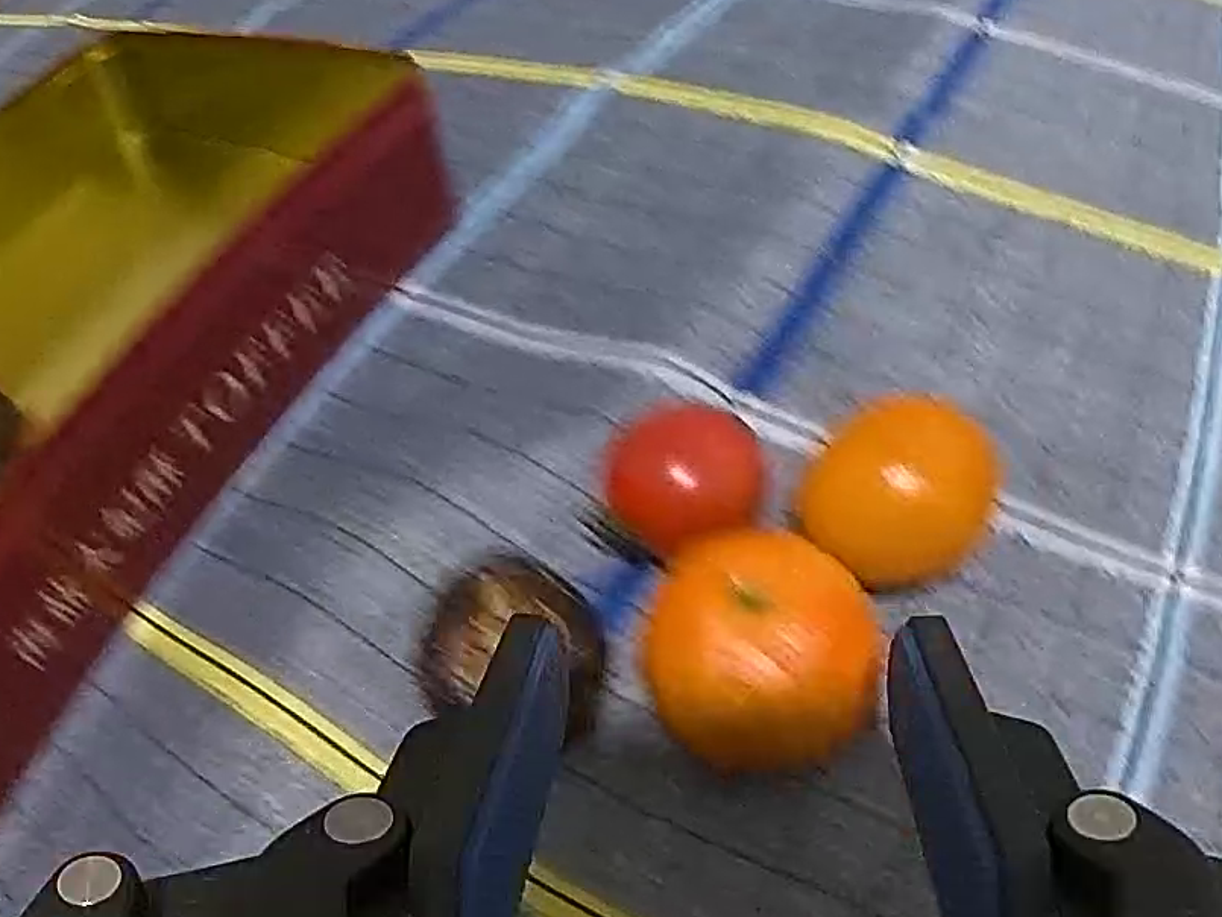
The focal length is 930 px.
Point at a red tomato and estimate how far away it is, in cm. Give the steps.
Pixel: (683, 469)
Opposite edges: (605, 505), (759, 443)
Size in pixels = √((759 - 605)² + (505 - 443)²) = 166 px
Real size ≈ 3.0 cm
Depth = focal length × real size / size in pixels = 930 × 3.0 / 166 = 16.8 cm
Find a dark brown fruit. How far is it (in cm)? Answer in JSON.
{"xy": [481, 600], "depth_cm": 15.3}
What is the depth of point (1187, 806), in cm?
14.2
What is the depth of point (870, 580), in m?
0.163
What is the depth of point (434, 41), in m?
0.335
